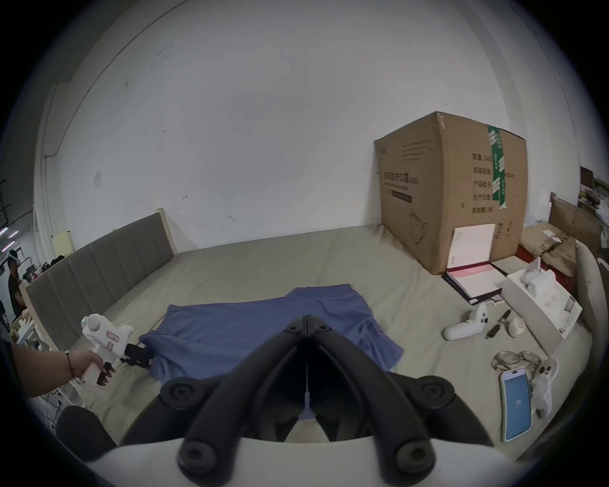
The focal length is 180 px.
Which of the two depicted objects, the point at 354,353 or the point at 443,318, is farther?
the point at 443,318

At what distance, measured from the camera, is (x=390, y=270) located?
22.01 inches

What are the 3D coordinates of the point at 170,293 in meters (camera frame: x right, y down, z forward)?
(-0.588, 0.218, 0.630)

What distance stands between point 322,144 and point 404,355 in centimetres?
100.8

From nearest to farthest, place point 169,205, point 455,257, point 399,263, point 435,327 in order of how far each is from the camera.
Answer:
point 435,327, point 455,257, point 399,263, point 169,205

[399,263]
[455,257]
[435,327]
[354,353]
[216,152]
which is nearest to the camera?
[354,353]

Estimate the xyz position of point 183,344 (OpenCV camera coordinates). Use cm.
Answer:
(-32.7, 27.3, 36.5)

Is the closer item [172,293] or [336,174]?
[172,293]

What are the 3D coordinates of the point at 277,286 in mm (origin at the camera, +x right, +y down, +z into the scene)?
(-90, 144, 589)

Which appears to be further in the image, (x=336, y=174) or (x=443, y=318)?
(x=336, y=174)

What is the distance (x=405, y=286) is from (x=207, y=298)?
66.4 cm

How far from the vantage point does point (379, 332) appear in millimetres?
331

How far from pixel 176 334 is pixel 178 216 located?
101.8 cm

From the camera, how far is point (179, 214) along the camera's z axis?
1109 millimetres

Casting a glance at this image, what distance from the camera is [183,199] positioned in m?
1.07

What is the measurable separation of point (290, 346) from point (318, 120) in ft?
3.54

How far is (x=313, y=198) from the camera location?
102.9 cm

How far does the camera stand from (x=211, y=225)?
1.13 metres

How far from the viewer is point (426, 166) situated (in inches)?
17.69

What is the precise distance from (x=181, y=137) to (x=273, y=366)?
1.41 meters

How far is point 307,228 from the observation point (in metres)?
1.10

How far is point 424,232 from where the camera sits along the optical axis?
537 millimetres

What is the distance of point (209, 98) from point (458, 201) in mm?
1395
